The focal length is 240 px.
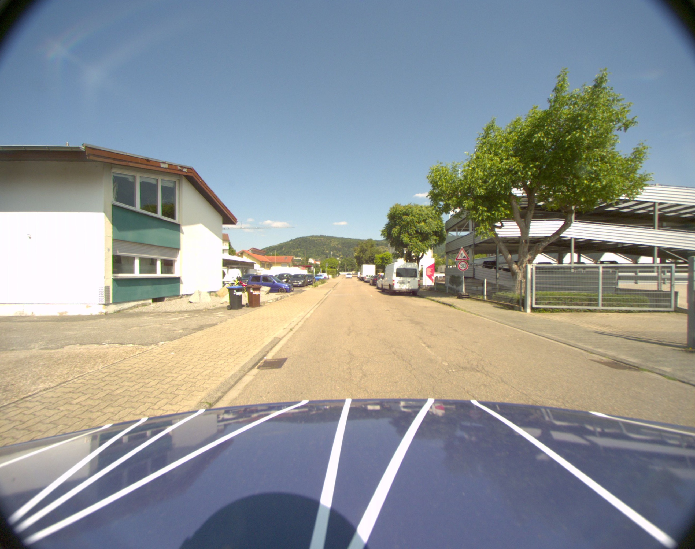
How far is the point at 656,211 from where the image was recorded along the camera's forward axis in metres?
16.8

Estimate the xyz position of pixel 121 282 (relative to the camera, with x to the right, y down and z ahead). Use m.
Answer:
(-8.63, 0.19, 9.27)

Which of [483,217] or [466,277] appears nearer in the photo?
[483,217]

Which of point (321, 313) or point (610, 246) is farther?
point (610, 246)

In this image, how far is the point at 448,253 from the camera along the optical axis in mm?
32818

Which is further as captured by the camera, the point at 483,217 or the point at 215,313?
the point at 483,217

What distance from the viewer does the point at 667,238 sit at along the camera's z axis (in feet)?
54.6

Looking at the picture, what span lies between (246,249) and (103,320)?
6676 centimetres

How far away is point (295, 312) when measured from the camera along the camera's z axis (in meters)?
10.3

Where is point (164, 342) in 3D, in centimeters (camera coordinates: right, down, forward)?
(-411, 145, 544)

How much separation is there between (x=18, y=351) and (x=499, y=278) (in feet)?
74.8

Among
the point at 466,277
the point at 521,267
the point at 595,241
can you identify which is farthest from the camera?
the point at 466,277

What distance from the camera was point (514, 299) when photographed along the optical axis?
11081mm

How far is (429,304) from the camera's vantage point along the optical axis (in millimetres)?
13168

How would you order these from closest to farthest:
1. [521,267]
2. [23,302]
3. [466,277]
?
[23,302]
[521,267]
[466,277]

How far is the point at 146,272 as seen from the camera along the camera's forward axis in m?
10.9

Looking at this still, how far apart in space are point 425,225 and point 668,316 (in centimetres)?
2524

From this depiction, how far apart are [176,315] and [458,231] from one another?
2829 cm

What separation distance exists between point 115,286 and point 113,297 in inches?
16.0

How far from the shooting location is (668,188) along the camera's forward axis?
54.7 feet

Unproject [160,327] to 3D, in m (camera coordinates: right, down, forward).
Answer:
(-5.54, 1.47, 7.17)

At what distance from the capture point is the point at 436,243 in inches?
1488

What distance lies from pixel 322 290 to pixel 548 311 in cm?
1800
